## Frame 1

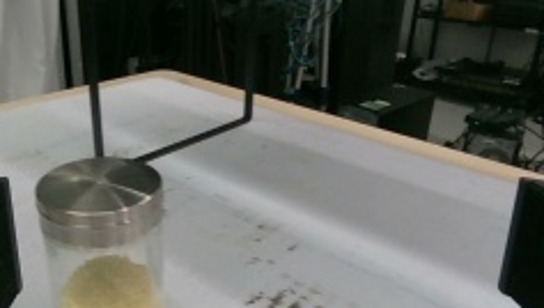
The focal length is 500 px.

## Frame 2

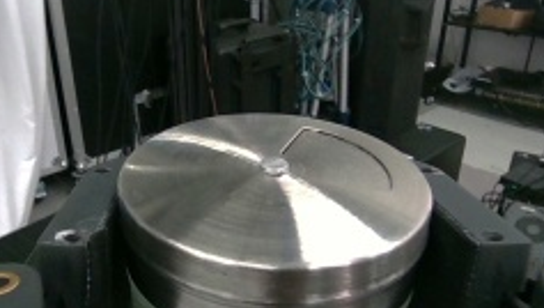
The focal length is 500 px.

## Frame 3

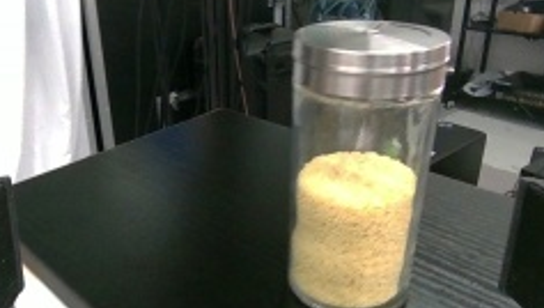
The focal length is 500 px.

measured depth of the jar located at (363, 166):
16.7 cm
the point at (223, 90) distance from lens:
137.8 cm
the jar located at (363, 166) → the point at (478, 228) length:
11.2 cm
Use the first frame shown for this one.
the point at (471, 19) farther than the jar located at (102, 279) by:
271.9 cm
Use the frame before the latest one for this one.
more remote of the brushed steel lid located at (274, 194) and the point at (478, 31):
The point at (478, 31)
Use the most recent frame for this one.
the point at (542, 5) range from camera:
274.4 cm
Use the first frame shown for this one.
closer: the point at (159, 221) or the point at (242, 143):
The point at (159, 221)
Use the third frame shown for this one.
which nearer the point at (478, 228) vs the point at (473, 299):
The point at (473, 299)
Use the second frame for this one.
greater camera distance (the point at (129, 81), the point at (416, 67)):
The point at (416, 67)
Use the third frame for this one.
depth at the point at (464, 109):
300.7 cm
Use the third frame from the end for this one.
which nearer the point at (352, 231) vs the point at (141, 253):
The point at (141, 253)
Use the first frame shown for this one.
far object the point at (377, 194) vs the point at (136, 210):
The point at (377, 194)
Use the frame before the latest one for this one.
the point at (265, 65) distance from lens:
194.1 cm
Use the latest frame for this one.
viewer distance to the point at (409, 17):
228.4 cm
